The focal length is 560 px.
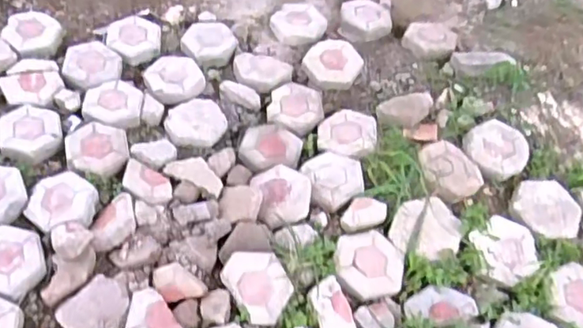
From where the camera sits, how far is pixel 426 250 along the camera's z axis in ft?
5.462

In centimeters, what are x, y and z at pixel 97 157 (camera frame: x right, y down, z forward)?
(-64.2, -2.1, 177.8)

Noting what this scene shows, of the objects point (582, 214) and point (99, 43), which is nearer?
point (582, 214)

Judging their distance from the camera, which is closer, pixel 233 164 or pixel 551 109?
pixel 233 164

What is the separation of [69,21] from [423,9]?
1.482 meters

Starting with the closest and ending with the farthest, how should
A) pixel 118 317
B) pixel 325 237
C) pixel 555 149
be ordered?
pixel 118 317
pixel 325 237
pixel 555 149

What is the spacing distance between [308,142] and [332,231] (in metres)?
0.373

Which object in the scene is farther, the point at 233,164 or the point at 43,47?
the point at 43,47

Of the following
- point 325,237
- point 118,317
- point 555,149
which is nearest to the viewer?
point 118,317

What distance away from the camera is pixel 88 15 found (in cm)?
222.5

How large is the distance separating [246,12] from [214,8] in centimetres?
14.0

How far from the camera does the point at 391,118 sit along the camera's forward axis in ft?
6.248

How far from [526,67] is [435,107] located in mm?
446

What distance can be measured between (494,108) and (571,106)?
35.7 cm

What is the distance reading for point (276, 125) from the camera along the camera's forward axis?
1958mm

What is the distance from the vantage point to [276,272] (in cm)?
156.0

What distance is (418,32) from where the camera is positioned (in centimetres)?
222.5

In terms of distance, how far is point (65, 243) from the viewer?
1.502 meters

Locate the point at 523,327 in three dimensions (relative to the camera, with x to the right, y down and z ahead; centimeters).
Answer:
(63.6, 45.8, 159.6)

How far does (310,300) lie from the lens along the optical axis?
153.6cm

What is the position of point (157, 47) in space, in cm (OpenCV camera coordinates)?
(-51.9, -44.5, 212.6)

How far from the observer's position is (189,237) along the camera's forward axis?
1.621 meters

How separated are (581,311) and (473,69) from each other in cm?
91.6
